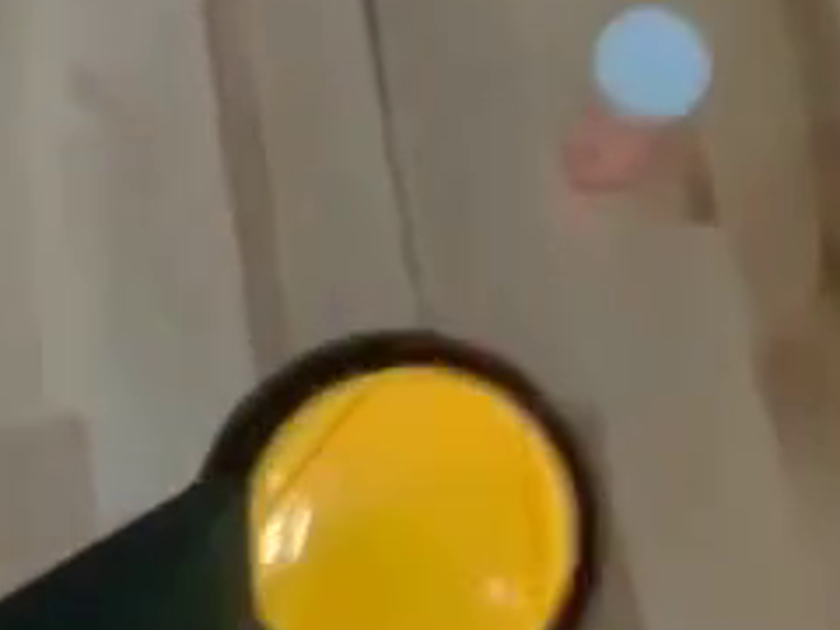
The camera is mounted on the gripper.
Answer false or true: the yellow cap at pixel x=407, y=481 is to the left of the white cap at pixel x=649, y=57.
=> true
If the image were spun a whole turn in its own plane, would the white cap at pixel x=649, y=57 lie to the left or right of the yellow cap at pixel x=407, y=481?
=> right
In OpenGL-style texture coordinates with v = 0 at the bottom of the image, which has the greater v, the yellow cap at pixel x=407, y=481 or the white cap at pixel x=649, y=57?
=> the white cap
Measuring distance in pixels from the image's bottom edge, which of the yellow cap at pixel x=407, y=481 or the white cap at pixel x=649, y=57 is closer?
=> the yellow cap
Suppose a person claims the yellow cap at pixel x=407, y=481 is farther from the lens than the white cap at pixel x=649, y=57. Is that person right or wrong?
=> wrong
